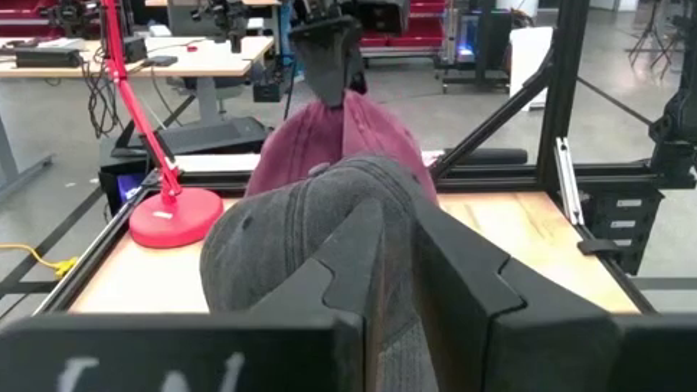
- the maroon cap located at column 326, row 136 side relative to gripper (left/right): left
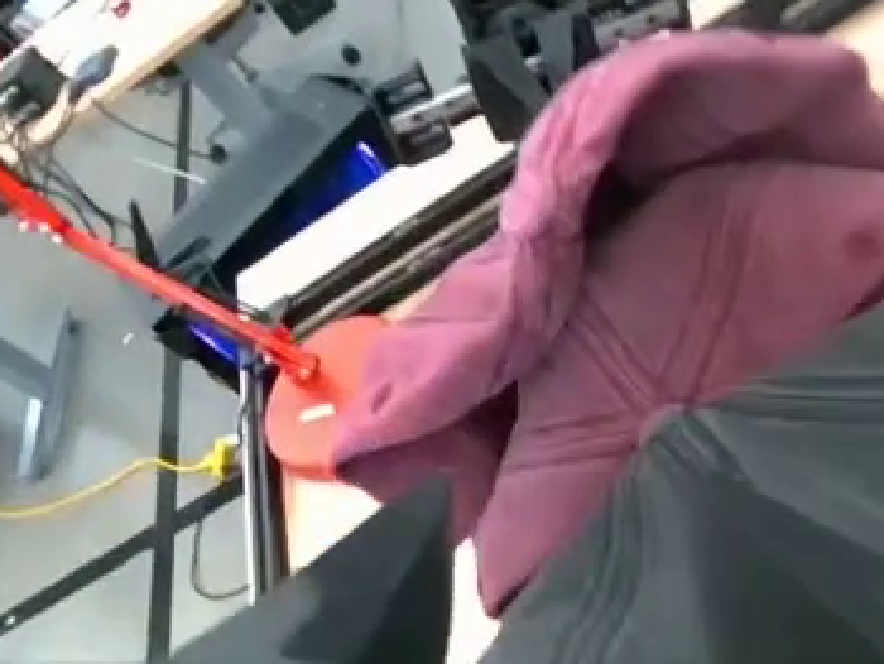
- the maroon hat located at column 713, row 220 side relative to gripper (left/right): right
